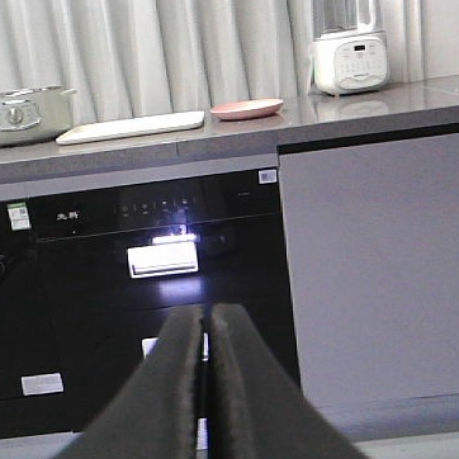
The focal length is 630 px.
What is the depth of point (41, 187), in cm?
146.9
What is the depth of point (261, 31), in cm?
200.4
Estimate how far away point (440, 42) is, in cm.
198.0
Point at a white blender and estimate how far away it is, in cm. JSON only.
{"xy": [350, 56], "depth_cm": 179.1}
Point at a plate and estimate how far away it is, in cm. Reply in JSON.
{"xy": [249, 109], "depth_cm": 159.4}
